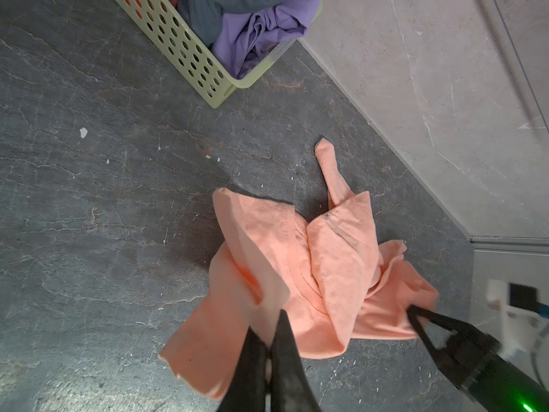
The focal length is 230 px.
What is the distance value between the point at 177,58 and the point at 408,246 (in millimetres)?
560

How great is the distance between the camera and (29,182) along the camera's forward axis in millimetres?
209

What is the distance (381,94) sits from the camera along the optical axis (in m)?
0.477

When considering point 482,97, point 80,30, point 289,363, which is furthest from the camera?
point 482,97

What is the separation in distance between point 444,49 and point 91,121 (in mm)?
522

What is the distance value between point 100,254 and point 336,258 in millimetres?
297

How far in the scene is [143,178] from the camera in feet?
0.850

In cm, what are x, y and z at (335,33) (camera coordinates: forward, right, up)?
(41.5, 11.1, 29.7)

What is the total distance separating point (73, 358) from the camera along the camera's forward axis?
217 mm

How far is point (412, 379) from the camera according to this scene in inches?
19.59

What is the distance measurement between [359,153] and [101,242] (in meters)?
0.443

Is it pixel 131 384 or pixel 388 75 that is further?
pixel 388 75

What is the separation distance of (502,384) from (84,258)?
17.70 inches

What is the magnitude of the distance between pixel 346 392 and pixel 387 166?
416 mm

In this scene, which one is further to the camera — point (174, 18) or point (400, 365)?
point (400, 365)

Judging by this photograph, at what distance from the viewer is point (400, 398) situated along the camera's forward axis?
471 millimetres

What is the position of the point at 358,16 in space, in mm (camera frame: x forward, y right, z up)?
(382, 142, 301)

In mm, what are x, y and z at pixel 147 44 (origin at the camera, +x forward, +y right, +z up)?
(272, -155, 185)

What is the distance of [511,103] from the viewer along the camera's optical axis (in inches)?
16.07

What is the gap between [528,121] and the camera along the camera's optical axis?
16.60 inches

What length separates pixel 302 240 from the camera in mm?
360

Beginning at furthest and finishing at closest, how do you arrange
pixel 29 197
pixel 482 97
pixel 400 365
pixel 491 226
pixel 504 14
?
pixel 491 226
pixel 400 365
pixel 482 97
pixel 504 14
pixel 29 197

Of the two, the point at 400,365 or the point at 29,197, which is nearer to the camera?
the point at 29,197
